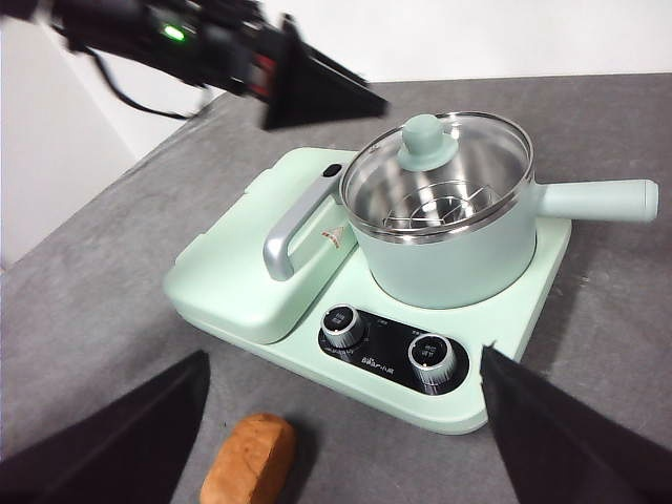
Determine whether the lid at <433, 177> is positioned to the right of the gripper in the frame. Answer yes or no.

Yes

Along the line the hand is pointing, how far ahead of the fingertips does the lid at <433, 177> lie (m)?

Looks like 0.272 m.

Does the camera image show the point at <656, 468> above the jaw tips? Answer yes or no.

No.

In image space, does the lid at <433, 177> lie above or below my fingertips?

The lid at <433, 177> appears above the fingertips in the image.

